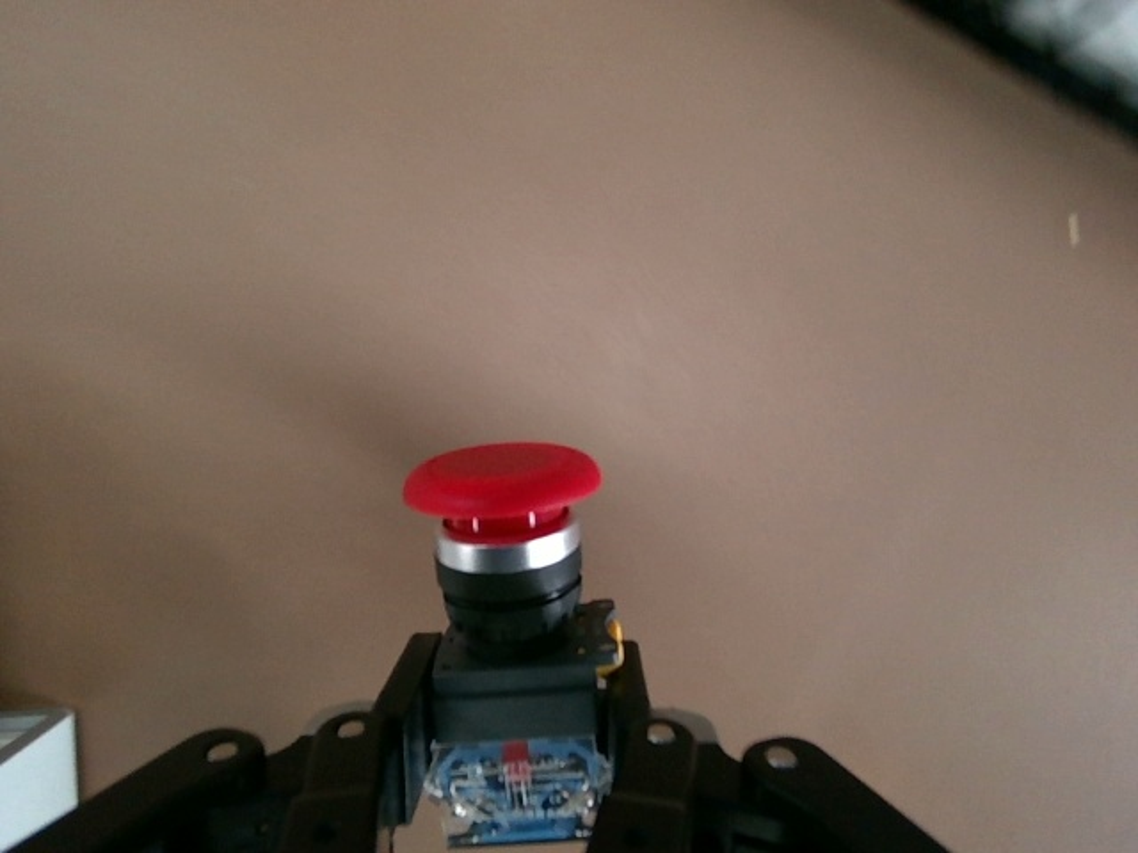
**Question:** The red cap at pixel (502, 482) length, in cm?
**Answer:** 3.9 cm

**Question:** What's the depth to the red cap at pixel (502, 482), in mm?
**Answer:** 137 mm

